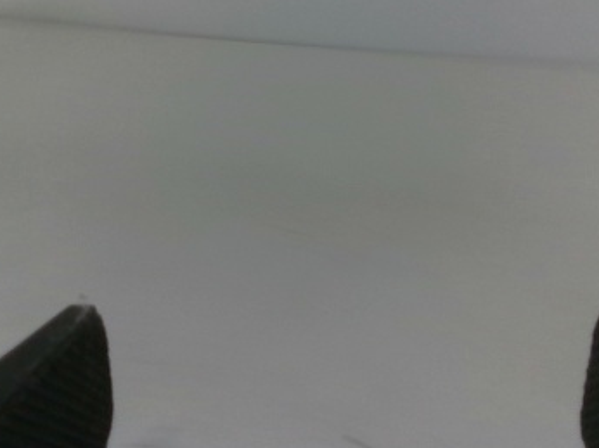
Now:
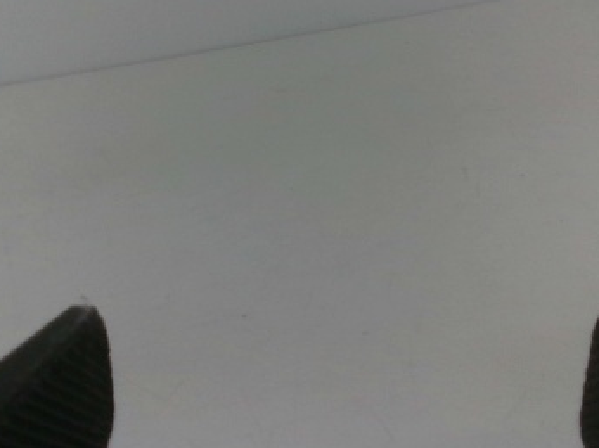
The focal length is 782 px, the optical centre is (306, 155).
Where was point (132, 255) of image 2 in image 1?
[445, 317]
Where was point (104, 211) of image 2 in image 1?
[417, 250]
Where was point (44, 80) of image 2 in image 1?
[356, 53]
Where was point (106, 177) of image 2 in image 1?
[418, 204]
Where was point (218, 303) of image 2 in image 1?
[534, 412]
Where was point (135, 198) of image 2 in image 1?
[449, 242]
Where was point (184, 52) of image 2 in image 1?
[501, 50]
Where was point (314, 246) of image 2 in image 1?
out of view
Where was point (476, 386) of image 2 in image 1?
out of view
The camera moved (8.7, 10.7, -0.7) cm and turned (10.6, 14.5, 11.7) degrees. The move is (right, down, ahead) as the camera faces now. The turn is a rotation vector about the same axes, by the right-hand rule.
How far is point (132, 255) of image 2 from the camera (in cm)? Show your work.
Same point in image 1: (445, 317)
Lens distortion: small
Corrected for the turn = (445, 317) rotated by (-10.6, -14.5, -11.7) degrees = (295, 458)
Shift in y = 458 − 255 = 203 px
Pixels from centre = 458 − 155 = 303 px
Depth = (focal length × move down − pixels from centre × move ahead) / shift = (782 × 10.7 − 303 × (-0.7)) / 203 = (8367.4 − (-212.1)) / 203 = 8579.5 / 203 = 42.3 cm
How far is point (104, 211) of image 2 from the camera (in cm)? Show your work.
Same point in image 1: (417, 250)
Lens distortion: small
Corrected for the turn = (417, 250) rotated by (-10.6, -14.5, -11.7) degrees = (252, 395)
Shift in y = 395 − 211 = 184 px
Pixels from centre = 395 − 155 = 240 px
Depth = (focal length × move down − pixels from centre × move ahead) / shift = (782 × 10.7 − 240 × (-0.7)) / 184 = (8367.4 − (-168)) / 184 = 8535.4 / 184 = 46.4 cm
